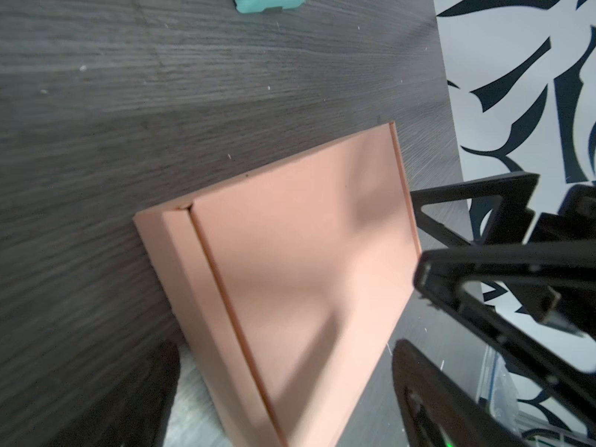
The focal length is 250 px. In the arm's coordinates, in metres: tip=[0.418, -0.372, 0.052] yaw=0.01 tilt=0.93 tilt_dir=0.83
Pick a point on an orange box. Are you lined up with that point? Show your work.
Orange box: at (285, 253)
Spot straight below the gripper: (281, 357)
Gap right in the image: about -0.005 m
Gap up in the image: about 0.036 m
Image right, in the arm's axes = (cos(yaw), sin(yaw)) = (cos(0.01), sin(0.01)) = (1.000, 0.010)
Image up, in the arm's axes = (-sin(yaw), cos(yaw)) = (-0.010, 1.000)
Move = gap right * image right + gap up * image up = -0.005 * (1.000, 0.010) + 0.036 * (-0.010, 1.000) = (-0.005, 0.036) m
Target = tip + move = (0.418, -0.372) + (-0.005, 0.036) = (0.413, -0.336) m
Length of the move = sqrt((-0.005)^2 + 0.036^2) = 0.036 m
Lined up (within 0.02 m)? 0.036 >= 0.02, so no
